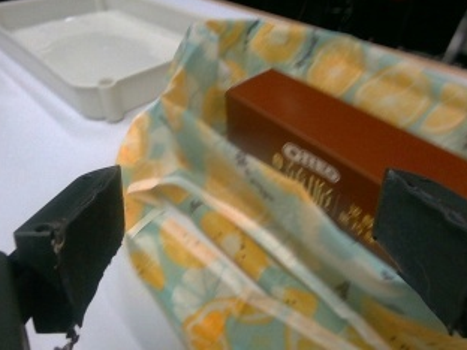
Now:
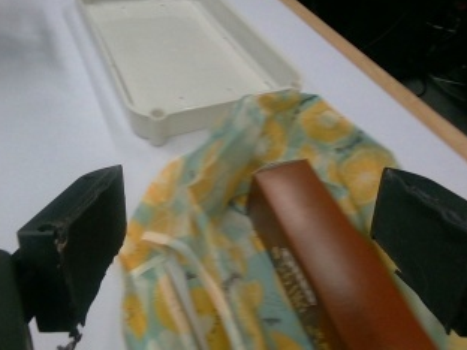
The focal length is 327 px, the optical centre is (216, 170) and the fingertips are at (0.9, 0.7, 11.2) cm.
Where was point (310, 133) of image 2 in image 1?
[266, 57]
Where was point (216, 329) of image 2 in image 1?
[245, 243]
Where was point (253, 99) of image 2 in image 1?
[201, 23]
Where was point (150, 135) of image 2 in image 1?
[105, 111]
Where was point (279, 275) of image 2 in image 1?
[293, 179]
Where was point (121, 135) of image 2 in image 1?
[73, 123]
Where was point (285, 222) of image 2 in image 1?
[276, 116]
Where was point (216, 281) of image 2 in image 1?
[226, 202]
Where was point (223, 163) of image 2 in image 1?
[191, 78]
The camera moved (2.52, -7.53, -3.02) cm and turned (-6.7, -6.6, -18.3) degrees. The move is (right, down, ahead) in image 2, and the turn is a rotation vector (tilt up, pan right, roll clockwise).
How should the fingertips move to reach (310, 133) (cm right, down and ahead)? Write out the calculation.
Same point in image 1: (266, 57)
Lens distortion: small
Corrected for the turn = (266, 57) rotated by (6.7, 6.6, 18.3) degrees = (351, 38)
Parallax in y = 38 - 133 = -95 px
Pixels from centre = 38 - 170 = -132 px
Depth = (focal length * move down - pixels from centre * move ahead) / parallax = (327 * (-7.53) - (-132) * (-3.02)) / (-95) = (-2462.31 - 398.64) / (-95) = -2860.95 / (-95) = 30.1 cm
Right of the camera = (x - centre x) * depth / focal length = (310 - 216) * 30.1 / 327 = 8.7 cm
Down from the camera = (y - centre y) * depth / focal length = (133 - 170) * 30.1 / 327 = -3.4 cm
Offset = (right, down, depth) - fingertips = (8.7, -3.4, 30.1) - (0.9, 0.7, 11.2) = (7.8, -4.1, 18.9) cm
Would closing now pinch that exact spot? no
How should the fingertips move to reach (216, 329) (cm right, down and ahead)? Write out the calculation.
Same point in image 1: (245, 243)
Lens distortion: small
Corrected for the turn = (245, 243) rotated by (6.7, 6.6, 18.3) degrees = (264, 216)
Parallax in y = 216 - 329 = -113 px
Pixels from centre = 216 - 170 = 46 px
Depth = (focal length * move down - pixels from centre * move ahead) / parallax = (327 * (-7.53) - 46 * (-3.02)) / (-113) = (-2462.31 - (-138.92)) / (-113) = -2323.39 / (-113) = 20.6 cm
Right of the camera = (x - centre x) * depth / focal length = (216 - 216) * 20.6 / 327 = 0.0 cm
Down from the camera = (y - centre y) * depth / focal length = (329 - 170) * 20.6 / 327 = 10.0 cm
Offset = (right, down, depth) - fingertips = (0.0, 10.0, 20.6) - (0.9, 0.7, 11.2) = (-0.9, 9.3, 9.4) cm
Would closing now pinch that exact spot? no
